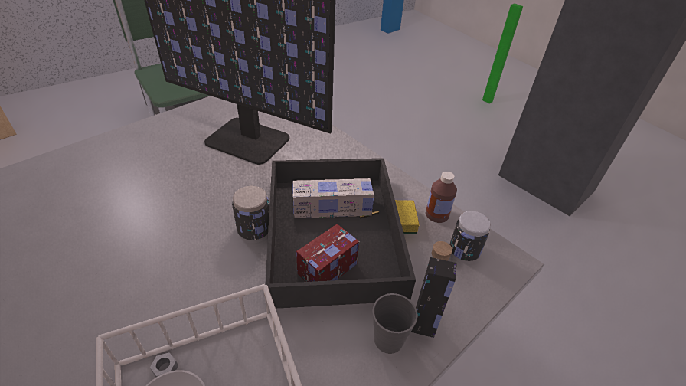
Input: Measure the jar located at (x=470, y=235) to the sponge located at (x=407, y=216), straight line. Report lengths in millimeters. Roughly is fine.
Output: 167 mm
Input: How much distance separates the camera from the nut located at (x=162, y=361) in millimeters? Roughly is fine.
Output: 766 mm
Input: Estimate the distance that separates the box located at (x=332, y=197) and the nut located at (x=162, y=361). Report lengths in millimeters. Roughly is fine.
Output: 494 mm
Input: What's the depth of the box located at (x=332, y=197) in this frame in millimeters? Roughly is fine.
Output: 1019 mm
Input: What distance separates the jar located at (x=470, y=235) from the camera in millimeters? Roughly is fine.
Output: 926 mm
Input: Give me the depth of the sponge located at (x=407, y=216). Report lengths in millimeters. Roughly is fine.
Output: 1033 mm
